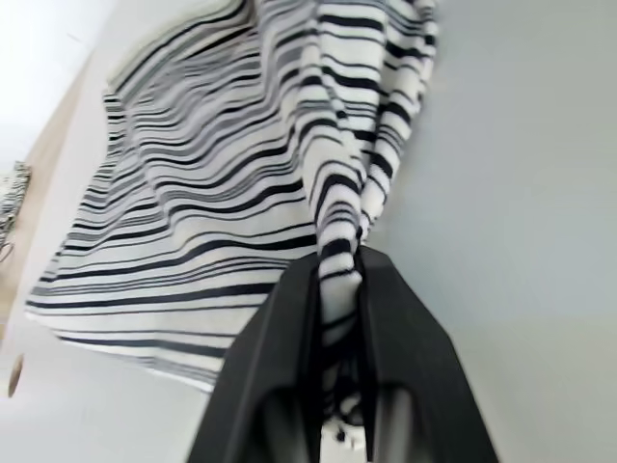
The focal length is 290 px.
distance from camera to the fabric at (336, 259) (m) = 0.07
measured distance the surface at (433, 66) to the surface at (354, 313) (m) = 0.10
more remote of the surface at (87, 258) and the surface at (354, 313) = surface at (87, 258)
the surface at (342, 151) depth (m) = 0.09
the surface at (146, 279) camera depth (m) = 0.16
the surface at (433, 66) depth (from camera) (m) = 0.11
